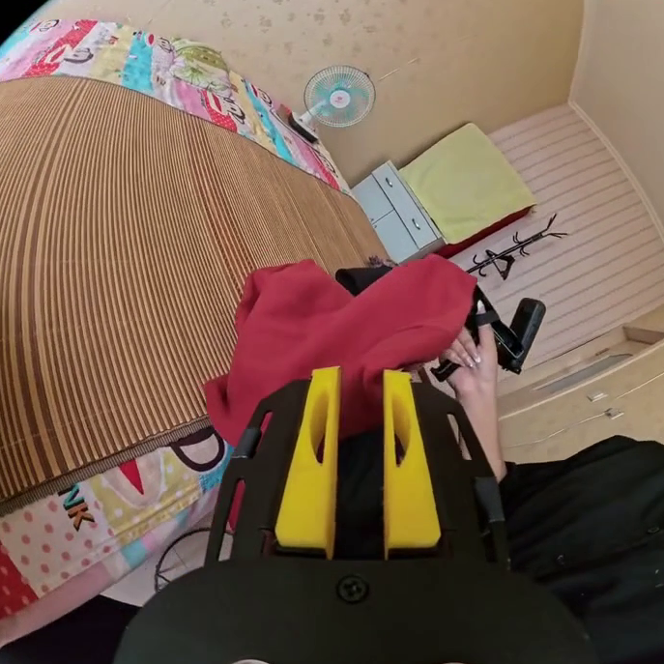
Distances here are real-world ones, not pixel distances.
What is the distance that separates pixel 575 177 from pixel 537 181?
1.900 feet

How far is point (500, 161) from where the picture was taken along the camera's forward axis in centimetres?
254.9

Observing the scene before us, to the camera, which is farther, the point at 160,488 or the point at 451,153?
the point at 451,153

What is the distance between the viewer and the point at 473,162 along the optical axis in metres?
2.701

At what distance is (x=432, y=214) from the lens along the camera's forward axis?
2991mm

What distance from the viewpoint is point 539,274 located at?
2704 mm

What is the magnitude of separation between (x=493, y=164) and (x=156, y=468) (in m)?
3.836

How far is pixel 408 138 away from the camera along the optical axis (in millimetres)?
2749

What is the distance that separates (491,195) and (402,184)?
1.053m

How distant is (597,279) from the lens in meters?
2.344

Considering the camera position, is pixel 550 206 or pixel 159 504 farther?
pixel 550 206

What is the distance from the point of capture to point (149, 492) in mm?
260

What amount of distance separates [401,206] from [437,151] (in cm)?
95.8

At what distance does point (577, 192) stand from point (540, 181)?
52.3 centimetres

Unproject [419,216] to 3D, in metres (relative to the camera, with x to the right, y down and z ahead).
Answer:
(0.959, -1.351, 2.877)

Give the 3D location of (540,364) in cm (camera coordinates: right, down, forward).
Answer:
(265.2, 32.9, 278.6)

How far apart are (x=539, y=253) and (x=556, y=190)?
0.944 meters

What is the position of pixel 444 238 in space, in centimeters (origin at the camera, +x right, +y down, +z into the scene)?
(127.2, -113.6, 293.5)

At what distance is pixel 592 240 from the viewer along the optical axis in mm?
2323

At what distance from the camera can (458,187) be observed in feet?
9.259
